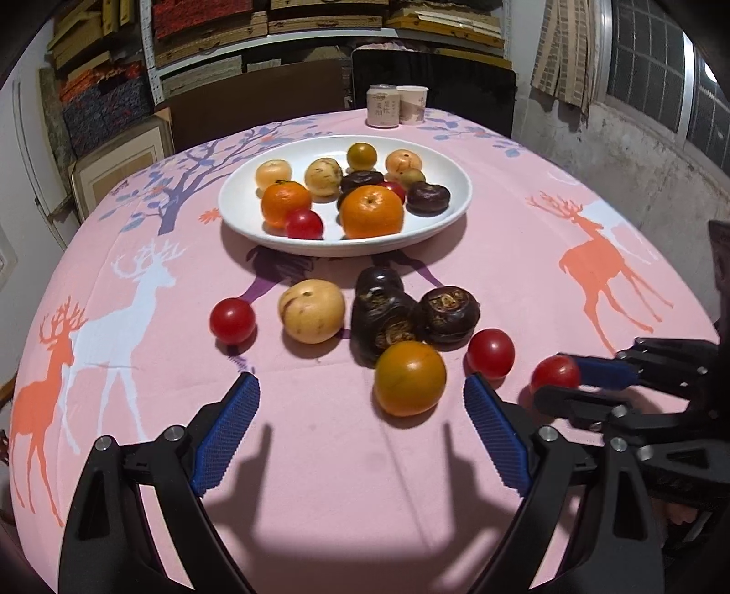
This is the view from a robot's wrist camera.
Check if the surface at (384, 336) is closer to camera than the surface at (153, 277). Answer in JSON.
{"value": true}
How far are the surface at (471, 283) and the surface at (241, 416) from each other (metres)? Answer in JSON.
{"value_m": 0.183}
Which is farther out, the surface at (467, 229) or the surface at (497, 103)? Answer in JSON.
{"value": "surface at (497, 103)"}
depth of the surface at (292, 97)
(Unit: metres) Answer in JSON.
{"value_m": 1.026}
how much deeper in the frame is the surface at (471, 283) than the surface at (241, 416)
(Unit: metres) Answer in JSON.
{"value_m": 0.114}
